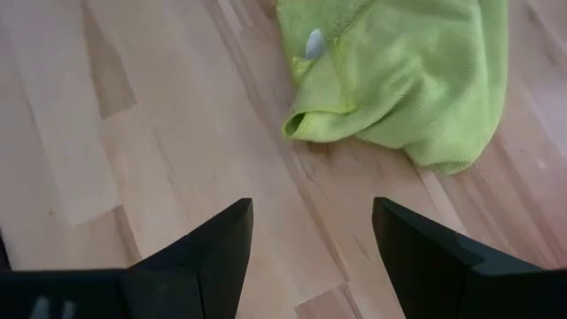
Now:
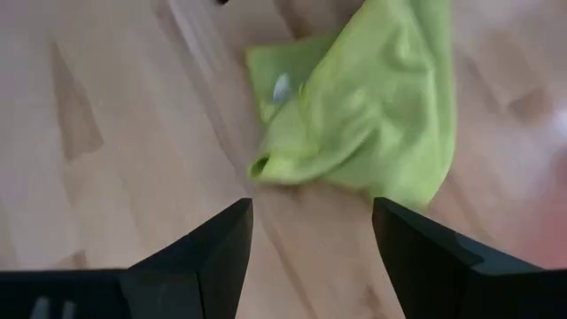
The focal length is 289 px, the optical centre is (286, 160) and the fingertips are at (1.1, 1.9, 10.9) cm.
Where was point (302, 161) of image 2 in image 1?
[337, 120]
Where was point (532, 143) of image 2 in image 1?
out of view
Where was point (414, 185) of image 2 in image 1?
[458, 143]
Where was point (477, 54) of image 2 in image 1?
[536, 2]
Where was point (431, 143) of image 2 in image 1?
[479, 95]
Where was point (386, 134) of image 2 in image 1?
[429, 88]
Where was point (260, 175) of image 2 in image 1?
[293, 136]
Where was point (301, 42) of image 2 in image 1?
out of view
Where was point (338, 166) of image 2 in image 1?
[376, 123]
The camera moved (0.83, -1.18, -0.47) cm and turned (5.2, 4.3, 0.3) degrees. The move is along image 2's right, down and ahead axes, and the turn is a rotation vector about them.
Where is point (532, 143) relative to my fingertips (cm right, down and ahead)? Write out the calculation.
Same point in image 1: out of view, so can't triangulate
Depth ~ 23.4 cm
Right of the camera ~ 20.2 cm
Down from the camera ~ -1.4 cm
From the fingertips = (right, down, depth) - fingertips = (20.2, -1.4, 23.4) - (1.1, 1.9, 10.9) = (19.1, -3.3, 12.5) cm
Would the fingertips close on that exact spot? no
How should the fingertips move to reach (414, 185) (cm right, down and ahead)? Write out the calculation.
Same point in image 1: (458, 143)
Lens distortion: small, but there's too little parallax to triangulate reliably
Depth ~ 19.2 cm
Right of the camera = (x - centre x) * depth / focal length = (414 - 286) * 19.2 / 289 = 8.5 cm
Down from the camera = (y - centre y) * depth / focal length = (185 - 160) * 19.2 / 289 = 1.7 cm
From the fingertips = (right, down, depth) - fingertips = (8.5, 1.7, 19.2) - (1.1, 1.9, 10.9) = (7.4, -0.2, 8.3) cm
Would the fingertips close on that exact spot? no
